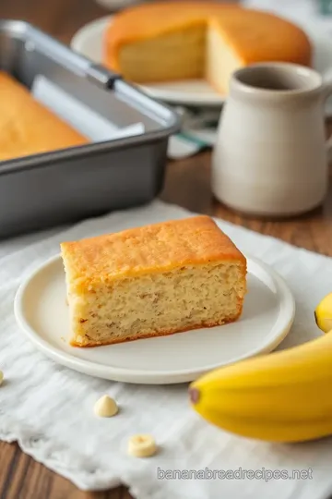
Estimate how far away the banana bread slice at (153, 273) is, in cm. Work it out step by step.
Opposite edges: (67, 295), (247, 266)
True span ≈ 10.2 cm
Span in pixels = √((247 - 67)² + (295 - 266)²) = 182 px
Focal length ≈ 1190 px
Distance from the camera = focal length · true span / span in pixels = 1190 · 10.2 / 182 = 66.7 cm
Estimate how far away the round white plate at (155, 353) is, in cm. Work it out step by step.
Opposite edges: (15, 318), (294, 318)
True span ≈ 15.5 cm
Span in pixels = 294 - 15 = 279 px
Distance from the camera = focal length · true span / span in pixels = 1190 · 15.5 / 279 = 66.1 cm
